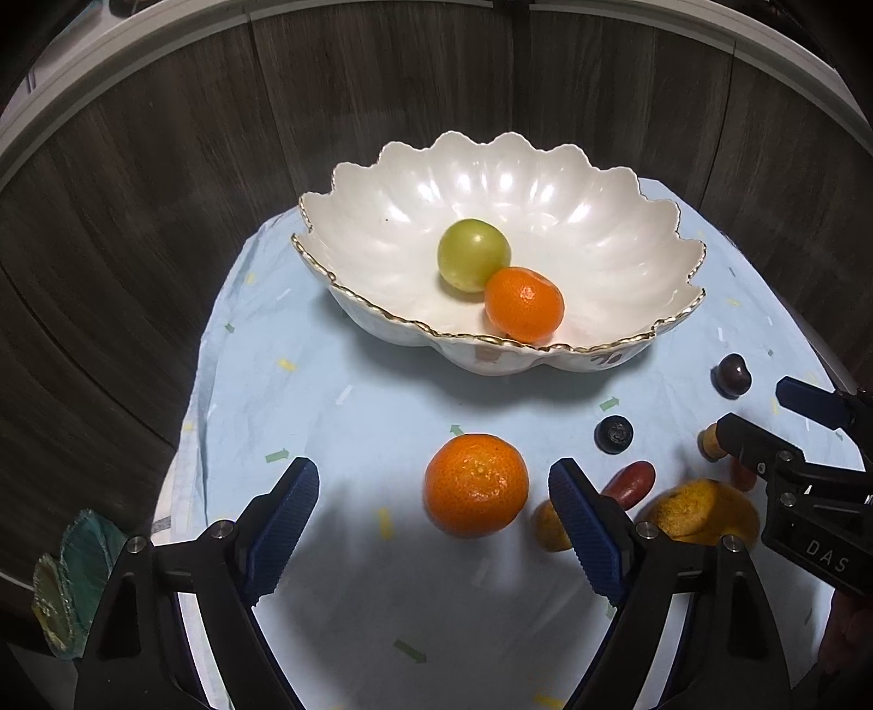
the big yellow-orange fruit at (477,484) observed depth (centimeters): 12.5
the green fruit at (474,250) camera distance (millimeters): 193
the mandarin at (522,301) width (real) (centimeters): 4.5
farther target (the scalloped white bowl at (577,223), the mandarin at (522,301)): scalloped white bowl
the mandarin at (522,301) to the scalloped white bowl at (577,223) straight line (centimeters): 16.5
